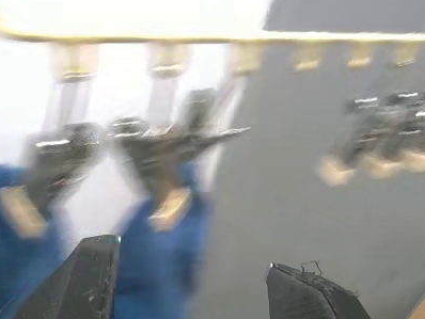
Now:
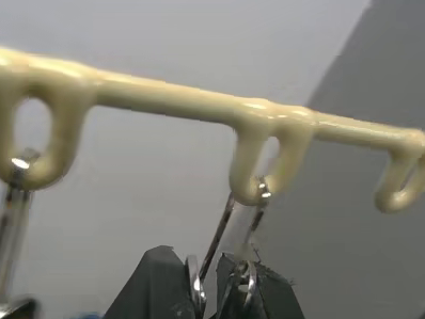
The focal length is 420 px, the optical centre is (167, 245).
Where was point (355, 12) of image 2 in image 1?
out of view
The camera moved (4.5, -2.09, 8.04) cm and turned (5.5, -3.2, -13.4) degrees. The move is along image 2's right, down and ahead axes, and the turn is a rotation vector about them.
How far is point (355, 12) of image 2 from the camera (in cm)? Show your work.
Same point in image 1: out of view, so can't triangulate
Depth by eye ≈ 68.1 cm
